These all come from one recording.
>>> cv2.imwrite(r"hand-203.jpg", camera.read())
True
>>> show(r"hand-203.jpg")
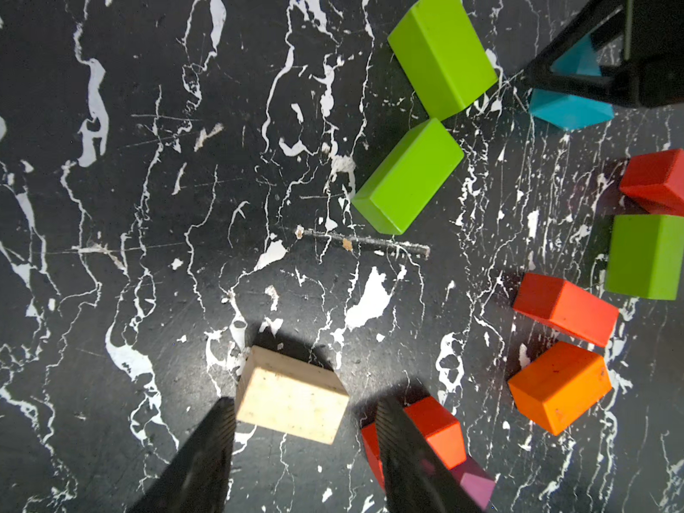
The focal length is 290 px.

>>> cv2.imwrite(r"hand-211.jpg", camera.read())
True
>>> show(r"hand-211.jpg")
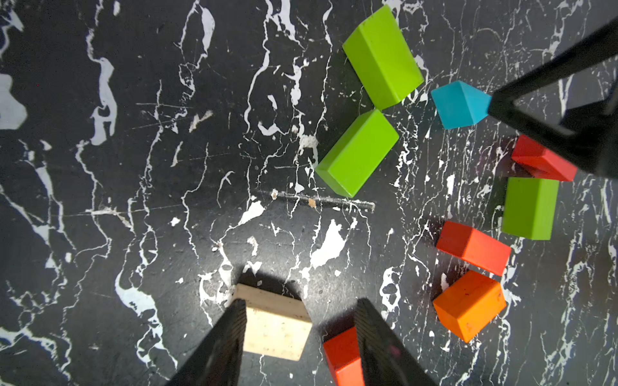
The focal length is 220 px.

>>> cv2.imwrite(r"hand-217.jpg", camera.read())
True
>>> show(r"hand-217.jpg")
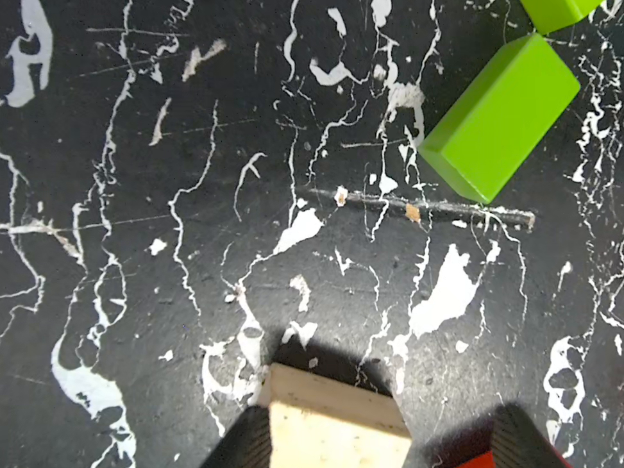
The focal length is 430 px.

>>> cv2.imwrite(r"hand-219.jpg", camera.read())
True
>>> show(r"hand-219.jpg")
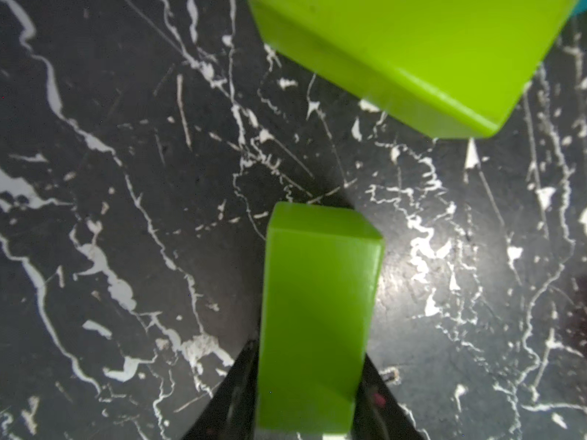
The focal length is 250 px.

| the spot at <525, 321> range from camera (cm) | 9.3 |
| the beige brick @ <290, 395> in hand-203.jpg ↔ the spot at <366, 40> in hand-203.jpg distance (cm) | 20.3 |
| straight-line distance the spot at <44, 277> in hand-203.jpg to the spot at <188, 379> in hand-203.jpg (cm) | 9.2 |
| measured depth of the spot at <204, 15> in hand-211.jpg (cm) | 15.0 |
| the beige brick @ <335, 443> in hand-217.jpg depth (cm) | 17.2 |
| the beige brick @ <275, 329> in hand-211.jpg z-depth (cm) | 15.3 |
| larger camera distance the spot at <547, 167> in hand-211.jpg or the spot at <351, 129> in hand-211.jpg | spot at <547, 167> in hand-211.jpg |
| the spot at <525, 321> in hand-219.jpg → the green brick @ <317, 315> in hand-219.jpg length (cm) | 8.9 |
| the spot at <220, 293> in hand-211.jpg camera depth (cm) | 16.9 |
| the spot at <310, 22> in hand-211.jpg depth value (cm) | 17.0 |
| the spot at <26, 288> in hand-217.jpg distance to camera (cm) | 18.2 |
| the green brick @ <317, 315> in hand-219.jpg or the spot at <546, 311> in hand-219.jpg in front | green brick @ <317, 315> in hand-219.jpg |
